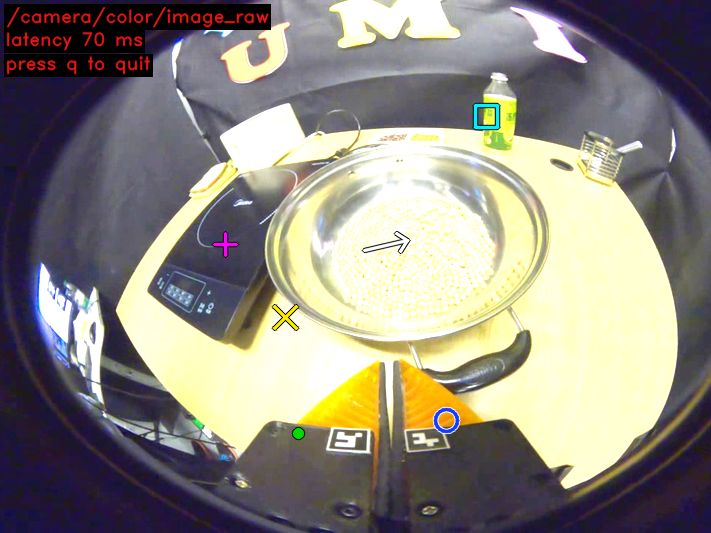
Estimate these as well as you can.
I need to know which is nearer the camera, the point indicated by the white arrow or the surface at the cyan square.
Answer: The point indicated by the white arrow
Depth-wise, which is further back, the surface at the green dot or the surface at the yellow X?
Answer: The surface at the yellow X
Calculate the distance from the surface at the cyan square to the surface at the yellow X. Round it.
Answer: 0.50 m
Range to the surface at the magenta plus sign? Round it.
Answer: 0.29 m
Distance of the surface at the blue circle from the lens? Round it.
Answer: 0.07 m
